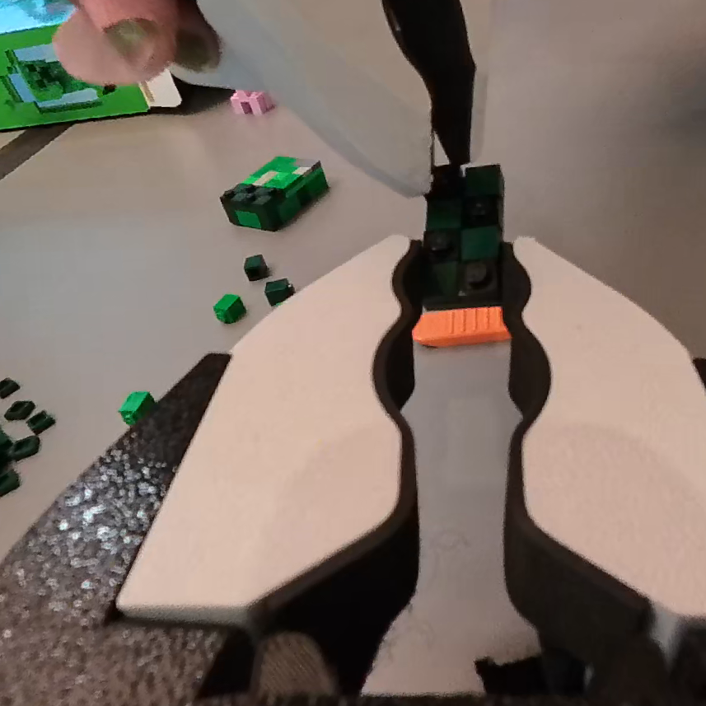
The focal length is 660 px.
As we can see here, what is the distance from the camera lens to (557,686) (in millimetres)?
155

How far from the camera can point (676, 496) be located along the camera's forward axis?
0.234 ft

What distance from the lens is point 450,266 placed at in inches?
5.21

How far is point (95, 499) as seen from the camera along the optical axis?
8.1 cm

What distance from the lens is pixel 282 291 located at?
296 millimetres

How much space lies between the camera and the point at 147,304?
33.3cm
